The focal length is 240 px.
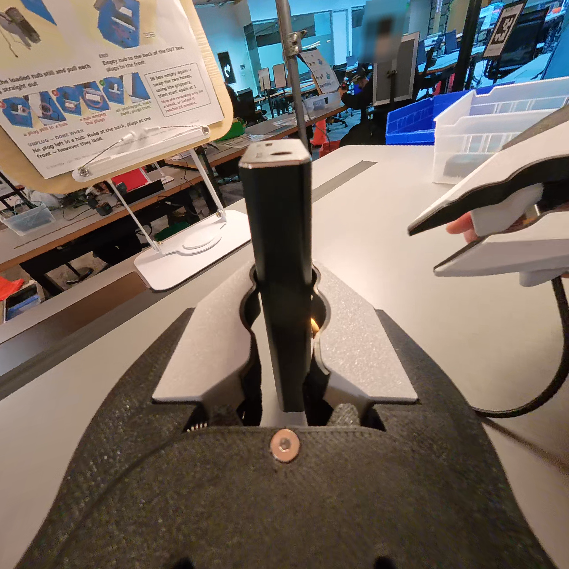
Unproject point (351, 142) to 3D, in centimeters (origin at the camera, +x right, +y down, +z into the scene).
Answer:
(62.6, -132.9, 222.8)

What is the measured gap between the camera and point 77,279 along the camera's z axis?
7.768 ft

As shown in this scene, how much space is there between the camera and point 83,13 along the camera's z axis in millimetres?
300

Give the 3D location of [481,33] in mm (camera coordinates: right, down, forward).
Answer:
(3292, -4188, 3985)

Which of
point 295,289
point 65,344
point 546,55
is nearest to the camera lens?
point 295,289

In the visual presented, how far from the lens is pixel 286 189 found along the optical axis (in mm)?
78

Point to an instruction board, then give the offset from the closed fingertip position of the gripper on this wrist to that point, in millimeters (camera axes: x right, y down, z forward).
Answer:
(92, 77), offset (-256, -261, 166)

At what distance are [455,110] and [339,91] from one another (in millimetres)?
2463

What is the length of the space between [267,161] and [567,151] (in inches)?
6.21

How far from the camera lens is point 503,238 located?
0.11 meters

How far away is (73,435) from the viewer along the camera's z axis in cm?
21.8

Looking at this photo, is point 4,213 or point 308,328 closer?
point 308,328

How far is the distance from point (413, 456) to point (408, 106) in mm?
938

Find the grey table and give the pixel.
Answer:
(400, 308)

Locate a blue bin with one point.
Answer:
(409,126)

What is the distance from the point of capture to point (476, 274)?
0.406 feet

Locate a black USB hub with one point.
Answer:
(277, 234)

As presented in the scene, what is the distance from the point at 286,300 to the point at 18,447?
1.003 ft

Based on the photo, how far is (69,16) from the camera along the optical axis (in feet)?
0.97

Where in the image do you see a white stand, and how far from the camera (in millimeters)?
[191,258], 409 millimeters

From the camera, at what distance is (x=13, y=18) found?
10.73 inches

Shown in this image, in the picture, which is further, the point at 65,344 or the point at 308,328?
the point at 65,344
